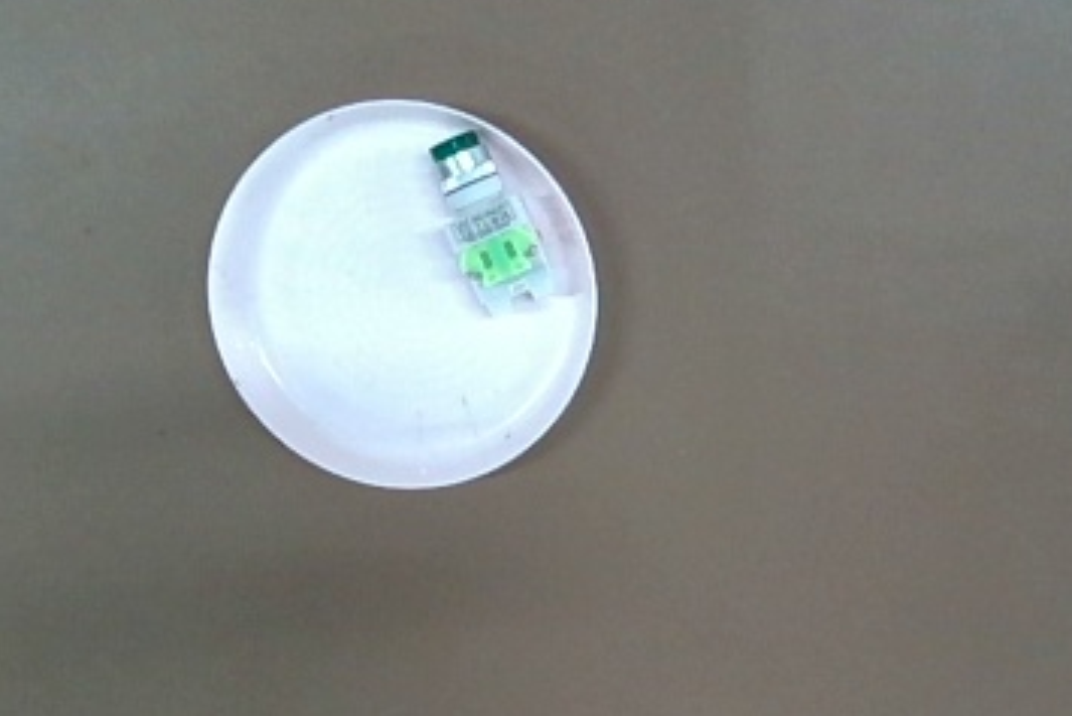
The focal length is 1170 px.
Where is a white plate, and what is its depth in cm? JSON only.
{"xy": [357, 342], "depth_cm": 57.2}
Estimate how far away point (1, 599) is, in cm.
61.0
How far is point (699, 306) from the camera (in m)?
0.570
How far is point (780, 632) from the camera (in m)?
0.605
